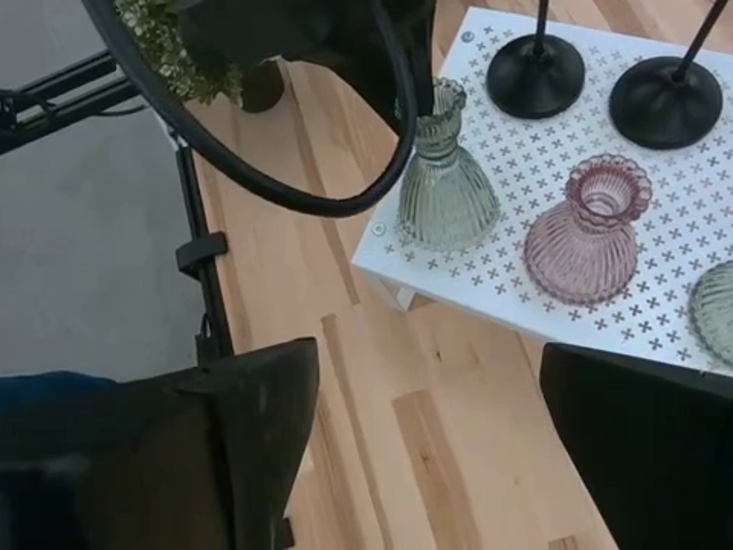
the pink candle holder width (metres)	0.054
the white perforated board distance to camera (metres)	0.308
line length the pink candle holder at [579, 245] to the white perforated board at [732, 211] (metres)	0.115
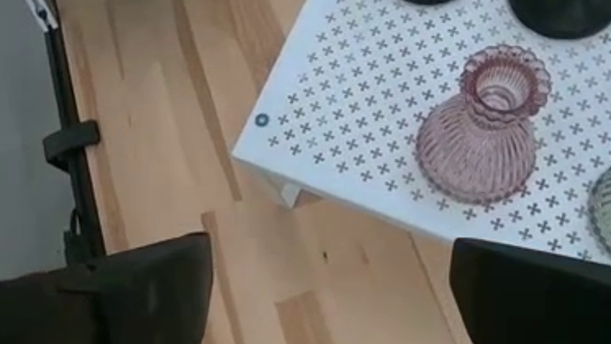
the pink candle holder distance to camera (metres)	0.282
line length the pink candle holder at [474, 148] to the white perforated board at [375, 51] (metres)	0.106
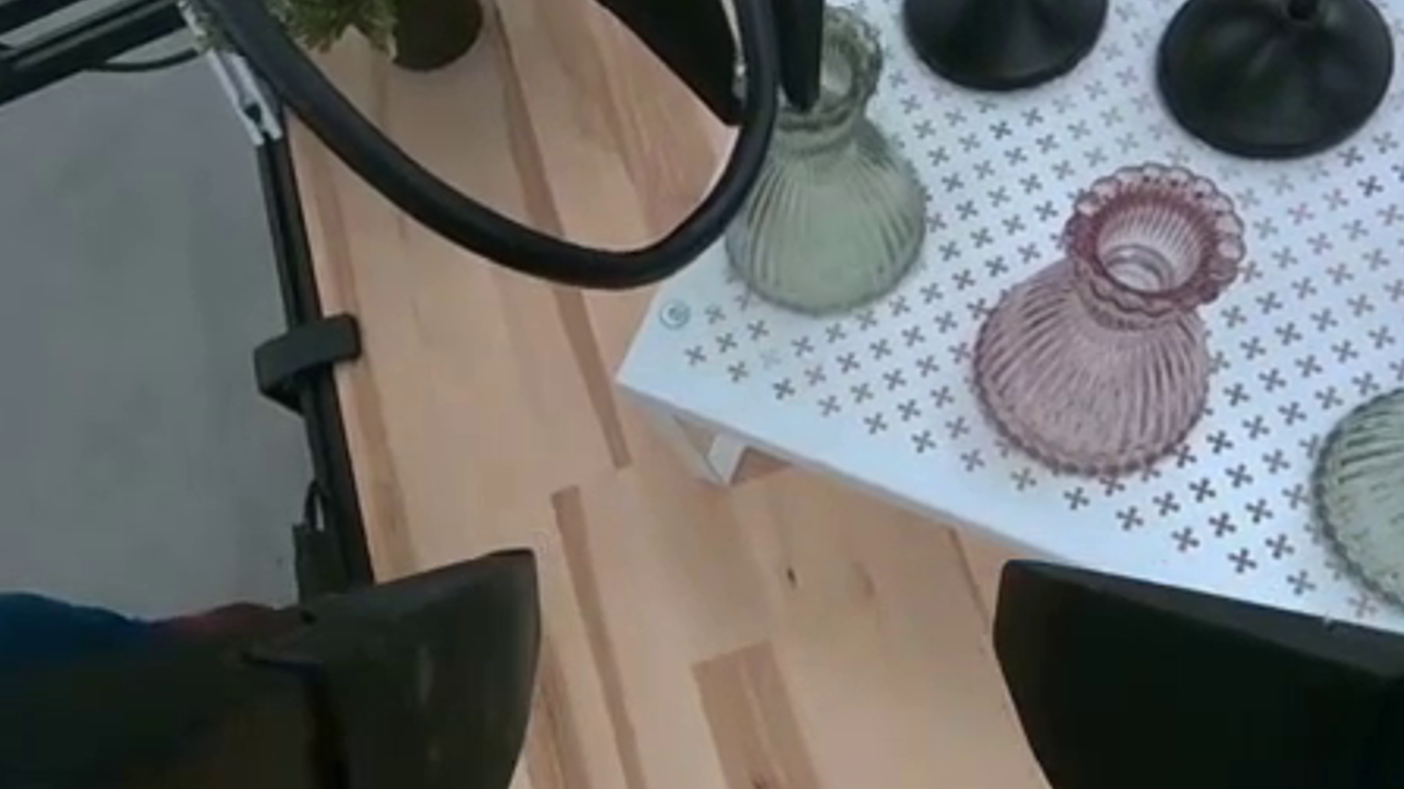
the pink candle holder distance to camera (metres)	0.275
